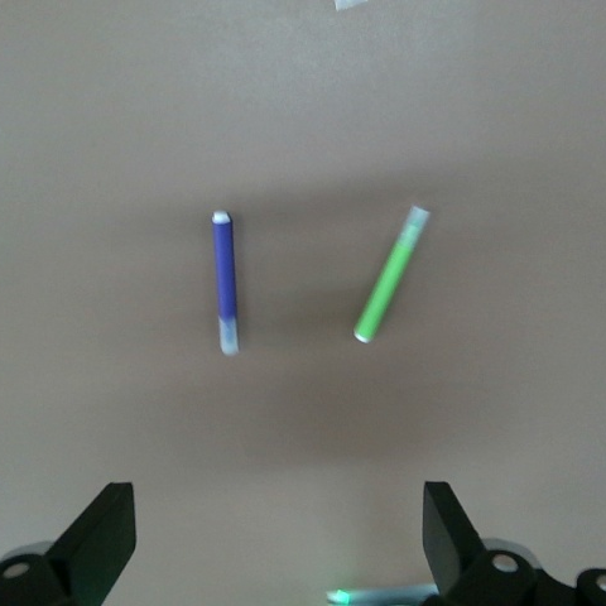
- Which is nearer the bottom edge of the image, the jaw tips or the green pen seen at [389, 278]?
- The jaw tips.
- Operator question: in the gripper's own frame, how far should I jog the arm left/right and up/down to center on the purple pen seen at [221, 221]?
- Left 67 mm, up 114 mm.
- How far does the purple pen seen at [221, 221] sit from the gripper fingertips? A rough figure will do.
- 298 mm.
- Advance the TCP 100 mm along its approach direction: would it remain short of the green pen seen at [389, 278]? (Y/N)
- Y.
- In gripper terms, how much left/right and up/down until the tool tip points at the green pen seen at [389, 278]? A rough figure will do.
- Right 79 mm, up 65 mm.
